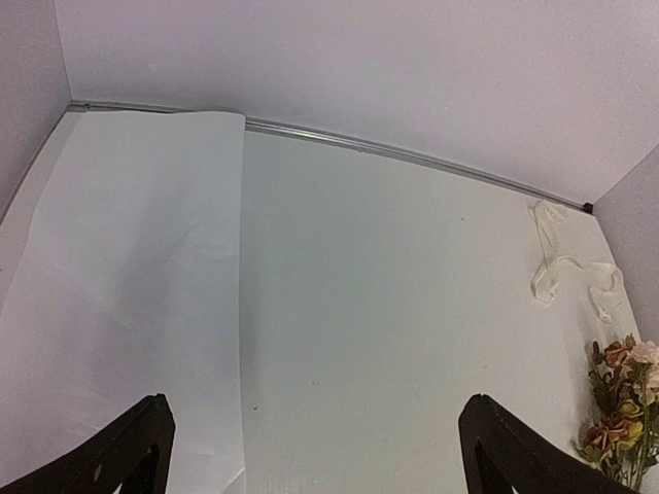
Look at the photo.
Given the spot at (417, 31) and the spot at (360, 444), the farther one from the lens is the spot at (417, 31).
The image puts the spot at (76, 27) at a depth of 36.5 cm.
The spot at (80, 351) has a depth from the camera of 27.5 cm.
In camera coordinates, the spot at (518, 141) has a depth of 56.1 cm.
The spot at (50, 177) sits 36.1 cm from the camera.
